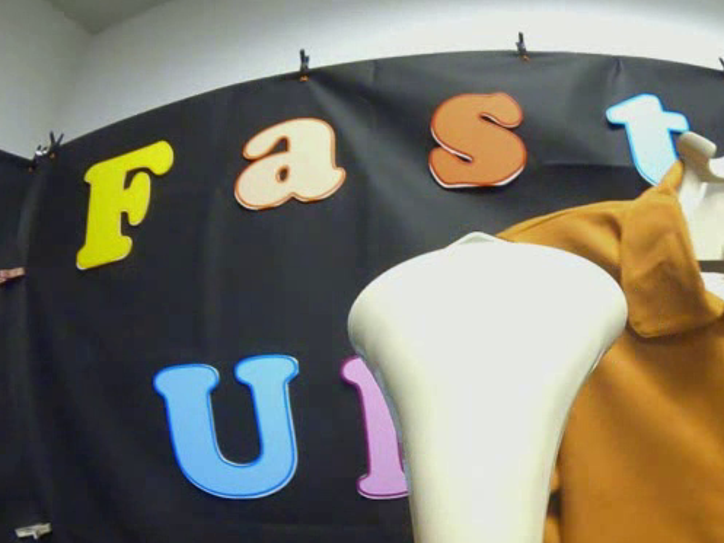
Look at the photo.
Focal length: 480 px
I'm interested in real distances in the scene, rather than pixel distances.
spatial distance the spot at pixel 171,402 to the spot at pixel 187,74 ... 0.99m.
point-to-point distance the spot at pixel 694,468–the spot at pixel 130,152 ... 1.34m.
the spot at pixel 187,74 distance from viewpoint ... 1.19m.
